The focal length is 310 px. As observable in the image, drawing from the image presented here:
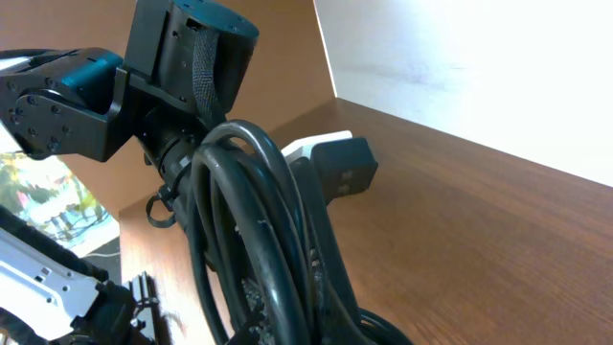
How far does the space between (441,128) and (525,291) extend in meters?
0.453

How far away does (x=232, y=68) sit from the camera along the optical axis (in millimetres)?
192

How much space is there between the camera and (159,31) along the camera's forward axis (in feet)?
0.595

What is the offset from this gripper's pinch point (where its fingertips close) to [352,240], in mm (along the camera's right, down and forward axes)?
(90, 93, 480)

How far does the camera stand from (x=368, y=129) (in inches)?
34.88

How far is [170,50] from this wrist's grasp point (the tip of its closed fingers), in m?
0.159

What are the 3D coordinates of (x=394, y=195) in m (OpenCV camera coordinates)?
(0.186, 0.050, 0.643)

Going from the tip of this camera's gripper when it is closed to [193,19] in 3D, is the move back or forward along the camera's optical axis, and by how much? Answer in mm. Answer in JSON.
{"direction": "forward", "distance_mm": 76}

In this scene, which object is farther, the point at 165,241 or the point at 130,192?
the point at 130,192

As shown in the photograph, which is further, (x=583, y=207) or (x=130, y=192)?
(x=130, y=192)

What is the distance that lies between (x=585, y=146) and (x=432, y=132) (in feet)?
1.027

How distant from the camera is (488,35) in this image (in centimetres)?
56.7

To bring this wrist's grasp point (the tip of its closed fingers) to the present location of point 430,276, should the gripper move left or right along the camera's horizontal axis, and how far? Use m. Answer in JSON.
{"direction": "right", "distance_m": 0.193}

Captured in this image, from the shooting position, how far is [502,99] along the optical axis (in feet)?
1.973

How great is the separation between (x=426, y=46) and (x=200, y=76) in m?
0.653

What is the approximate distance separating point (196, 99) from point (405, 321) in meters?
0.405

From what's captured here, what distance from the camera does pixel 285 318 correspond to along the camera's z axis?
6.5cm

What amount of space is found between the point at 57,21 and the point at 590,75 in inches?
40.47

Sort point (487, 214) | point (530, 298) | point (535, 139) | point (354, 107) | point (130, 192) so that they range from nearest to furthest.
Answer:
point (530, 298), point (487, 214), point (535, 139), point (130, 192), point (354, 107)

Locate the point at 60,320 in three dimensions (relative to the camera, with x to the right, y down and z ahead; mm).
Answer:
(-282, 173, 357)

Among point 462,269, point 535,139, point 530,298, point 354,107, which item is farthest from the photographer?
point 354,107

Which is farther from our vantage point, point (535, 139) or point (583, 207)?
point (535, 139)

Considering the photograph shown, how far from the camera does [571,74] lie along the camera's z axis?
48.4 cm

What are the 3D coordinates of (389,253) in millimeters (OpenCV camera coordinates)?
(145, 140, 529)

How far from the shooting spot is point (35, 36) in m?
0.682

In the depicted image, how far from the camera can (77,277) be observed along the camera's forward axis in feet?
1.218

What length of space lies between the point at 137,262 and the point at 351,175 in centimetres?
66.0
